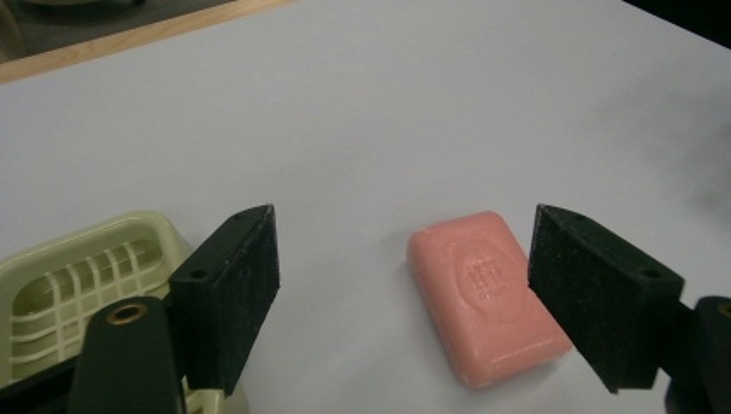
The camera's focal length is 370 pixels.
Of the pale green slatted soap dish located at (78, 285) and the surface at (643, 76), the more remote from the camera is the surface at (643, 76).
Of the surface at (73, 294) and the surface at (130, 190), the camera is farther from the surface at (130, 190).
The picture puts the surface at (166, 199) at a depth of 22.6cm.
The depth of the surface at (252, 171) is 24.1cm.
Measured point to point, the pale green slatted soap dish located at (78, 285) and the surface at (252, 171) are 10.9cm apart.
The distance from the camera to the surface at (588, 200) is 23.4cm.
